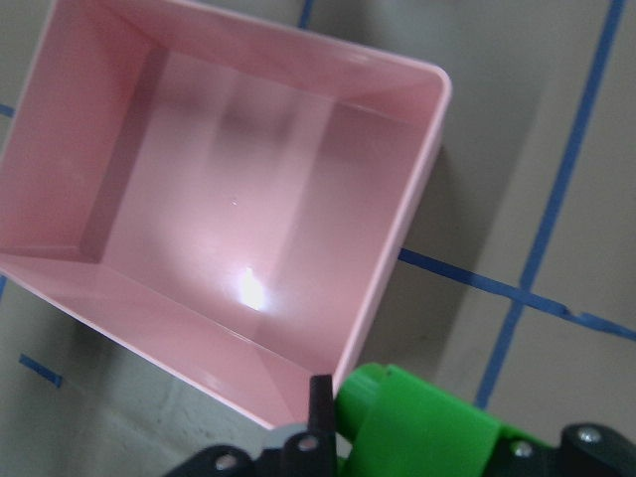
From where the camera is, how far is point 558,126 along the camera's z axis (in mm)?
344

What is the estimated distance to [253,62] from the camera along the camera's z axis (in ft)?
1.272

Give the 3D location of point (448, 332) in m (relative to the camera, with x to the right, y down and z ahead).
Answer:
(0.100, 0.073, 0.358)

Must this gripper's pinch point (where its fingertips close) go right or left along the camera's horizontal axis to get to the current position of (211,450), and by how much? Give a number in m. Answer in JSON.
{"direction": "left", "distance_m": 0.038}

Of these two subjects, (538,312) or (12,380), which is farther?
(12,380)

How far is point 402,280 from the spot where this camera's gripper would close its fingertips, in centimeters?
21.9

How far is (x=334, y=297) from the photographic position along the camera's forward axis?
0.384 m

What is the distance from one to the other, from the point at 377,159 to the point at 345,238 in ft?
0.229

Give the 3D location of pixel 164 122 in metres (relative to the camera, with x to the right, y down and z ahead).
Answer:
(-0.150, -0.112, 0.446)

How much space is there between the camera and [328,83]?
1.204 feet

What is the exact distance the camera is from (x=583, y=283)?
1.092 ft

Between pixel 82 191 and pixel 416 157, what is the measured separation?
1.043ft

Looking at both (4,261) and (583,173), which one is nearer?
(583,173)

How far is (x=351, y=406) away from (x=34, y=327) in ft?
1.525

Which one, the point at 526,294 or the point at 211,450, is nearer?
the point at 211,450

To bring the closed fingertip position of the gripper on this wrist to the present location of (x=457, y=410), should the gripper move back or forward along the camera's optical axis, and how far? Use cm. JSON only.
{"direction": "back", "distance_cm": 4.1}

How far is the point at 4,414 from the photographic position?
487 millimetres

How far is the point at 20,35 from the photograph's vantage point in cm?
51.7

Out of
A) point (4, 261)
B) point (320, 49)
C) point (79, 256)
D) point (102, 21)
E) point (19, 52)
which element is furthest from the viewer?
point (19, 52)

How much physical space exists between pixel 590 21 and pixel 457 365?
27.7 cm

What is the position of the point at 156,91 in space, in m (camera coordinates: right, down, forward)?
(-0.160, -0.143, 0.451)

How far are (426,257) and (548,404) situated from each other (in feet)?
0.448

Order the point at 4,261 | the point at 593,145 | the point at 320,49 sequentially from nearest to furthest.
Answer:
the point at 320,49, the point at 593,145, the point at 4,261

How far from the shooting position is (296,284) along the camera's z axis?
0.395m

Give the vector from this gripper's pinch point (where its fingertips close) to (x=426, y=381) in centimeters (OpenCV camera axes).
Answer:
(7.1, 5.3, 20.0)

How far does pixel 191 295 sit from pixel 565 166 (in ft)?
1.079

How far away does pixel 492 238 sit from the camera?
35.3cm
